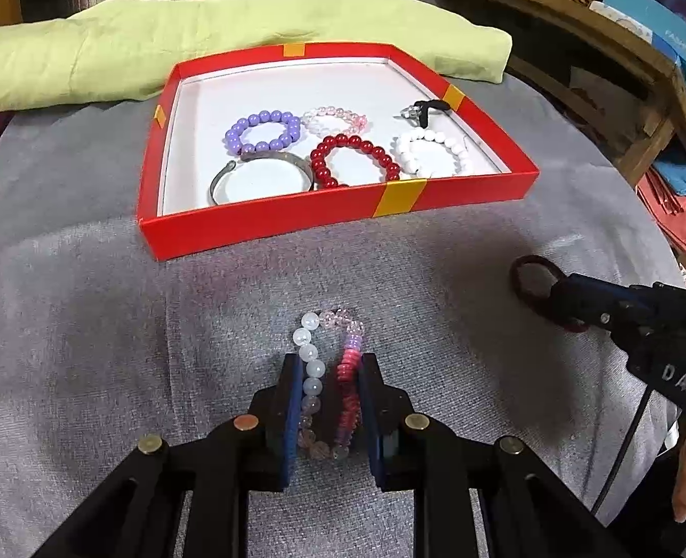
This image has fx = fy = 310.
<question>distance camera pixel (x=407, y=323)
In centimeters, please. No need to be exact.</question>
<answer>About 15 cm.</answer>
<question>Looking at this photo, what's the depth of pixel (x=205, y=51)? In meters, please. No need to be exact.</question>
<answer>About 0.26 m.</answer>
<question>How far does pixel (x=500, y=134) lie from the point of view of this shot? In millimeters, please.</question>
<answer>About 222 mm.</answer>
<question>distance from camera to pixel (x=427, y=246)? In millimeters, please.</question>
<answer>About 174 mm.</answer>
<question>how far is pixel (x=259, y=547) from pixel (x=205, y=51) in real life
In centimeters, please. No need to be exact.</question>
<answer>About 42 cm.</answer>
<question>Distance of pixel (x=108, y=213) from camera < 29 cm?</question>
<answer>Yes.</answer>
